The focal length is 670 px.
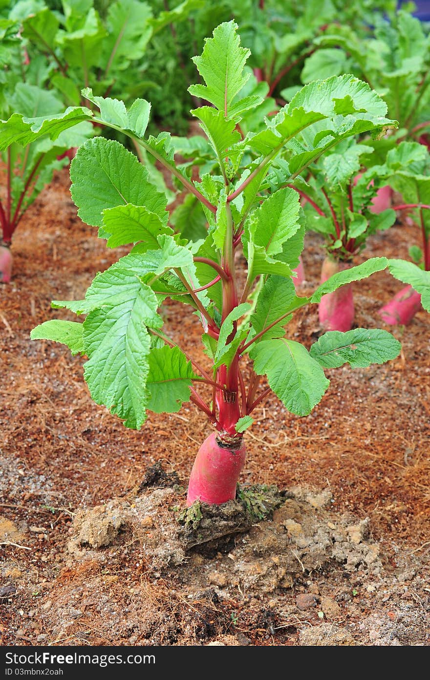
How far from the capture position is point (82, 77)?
3.74 meters

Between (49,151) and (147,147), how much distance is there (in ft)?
4.95

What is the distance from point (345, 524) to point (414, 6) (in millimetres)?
4618

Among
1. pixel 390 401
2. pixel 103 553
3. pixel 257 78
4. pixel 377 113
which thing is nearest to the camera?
pixel 377 113

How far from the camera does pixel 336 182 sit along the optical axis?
2391mm

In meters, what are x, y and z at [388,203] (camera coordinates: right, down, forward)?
(1.00, -0.78, 3.82)

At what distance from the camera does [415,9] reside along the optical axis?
514 cm

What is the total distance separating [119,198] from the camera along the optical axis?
5.75 ft

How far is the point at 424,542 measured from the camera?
2.04 metres

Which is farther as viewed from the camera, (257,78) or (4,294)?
(257,78)

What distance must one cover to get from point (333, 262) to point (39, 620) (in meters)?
1.80

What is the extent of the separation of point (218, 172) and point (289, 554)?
1.60m

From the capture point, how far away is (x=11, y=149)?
116 inches

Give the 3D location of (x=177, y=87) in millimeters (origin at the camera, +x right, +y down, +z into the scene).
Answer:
(-250, -1669, 4398)

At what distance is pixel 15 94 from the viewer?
297 centimetres

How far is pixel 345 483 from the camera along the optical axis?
2.24m

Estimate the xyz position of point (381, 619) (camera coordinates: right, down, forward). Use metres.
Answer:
(0.44, 0.73, 1.74)

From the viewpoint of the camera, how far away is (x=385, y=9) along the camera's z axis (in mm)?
5492

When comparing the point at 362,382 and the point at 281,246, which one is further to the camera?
the point at 362,382

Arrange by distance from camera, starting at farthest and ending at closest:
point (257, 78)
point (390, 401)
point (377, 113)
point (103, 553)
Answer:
point (257, 78), point (390, 401), point (103, 553), point (377, 113)

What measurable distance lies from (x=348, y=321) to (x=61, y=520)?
4.82 ft

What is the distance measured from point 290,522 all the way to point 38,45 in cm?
302
